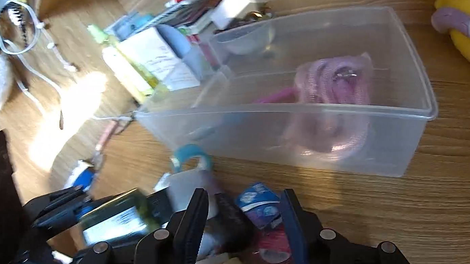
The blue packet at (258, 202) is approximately 2.7cm in width.
